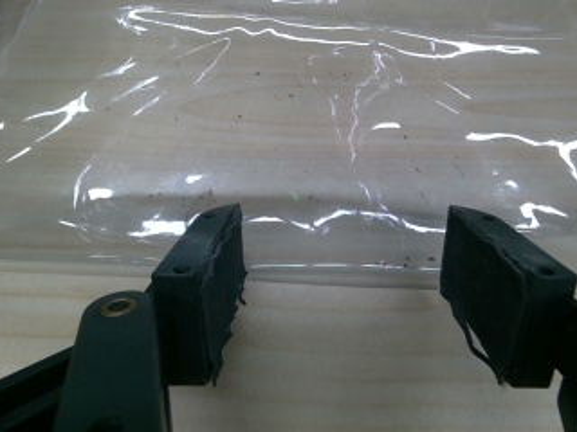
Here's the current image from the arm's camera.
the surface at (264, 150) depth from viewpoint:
13.1 centimetres
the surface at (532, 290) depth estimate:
6.3 centimetres
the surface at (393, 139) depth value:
13.3 centimetres
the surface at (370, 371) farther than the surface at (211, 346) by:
3.1 centimetres
